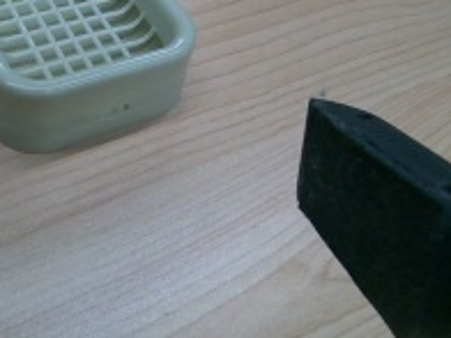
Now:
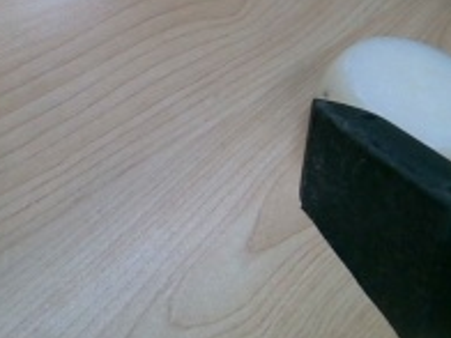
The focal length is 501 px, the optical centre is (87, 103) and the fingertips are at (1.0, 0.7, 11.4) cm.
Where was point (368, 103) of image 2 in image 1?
out of view
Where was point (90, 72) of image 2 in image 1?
[287, 23]
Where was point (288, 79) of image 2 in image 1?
out of view
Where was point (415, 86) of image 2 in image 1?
out of view
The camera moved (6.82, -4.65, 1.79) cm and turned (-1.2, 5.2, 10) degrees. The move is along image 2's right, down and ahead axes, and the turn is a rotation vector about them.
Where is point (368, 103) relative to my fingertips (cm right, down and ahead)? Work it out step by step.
Match in image 1: out of view, so can't triangulate
Depth by eye ≈ 19.6 cm
Right of the camera = (x − centre x) × depth ÷ focal length = (368 − 87) × 19.6 ÷ 501 = 11.0 cm
Down from the camera = (y − centre y) × depth ÷ focal length = (103 − 103) × 19.6 ÷ 501 = 0.0 cm
Offset = (right, down, depth) − fingertips = (11.0, 0.0, 19.6) − (1.0, 0.7, 11.4) = (10.0, -0.7, 8.2) cm
Between the fingers? no
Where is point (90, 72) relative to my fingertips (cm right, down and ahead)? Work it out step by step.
Match in image 1: (287, 23)
Lens distortion: small
Corrected for the turn = (287, 23) rotated by (1.2, -5.2, -10) degrees = (220, -14)
Disparity in x = 220 − 90 = 130 px
Pixels from centre = 220 − 87 = 133 px
Depth = (focal length × move right − pixels from centre × move ahead) ÷ disparity = (501 × 6.82 − 133 × 1.79) ÷ 130 = (3416.82 − 238.07) ÷ 130 = 3178.75 ÷ 130 = 24.5 cm
Right of the camera = (x − centre x) × depth ÷ focal length = (90 − 87) × 24.5 ÷ 501 = 0.1 cm
Down from the camera = (y − centre y) × depth ÷ focal length = (72 − 103) × 24.5 ÷ 501 = -1.5 cm
Offset = (right, down, depth) − fingertips = (0.1, -1.5, 24.5) − (1.0, 0.7, 11.4) = (-0.9, -2.2, 13.1) cm
Between the fingers? no
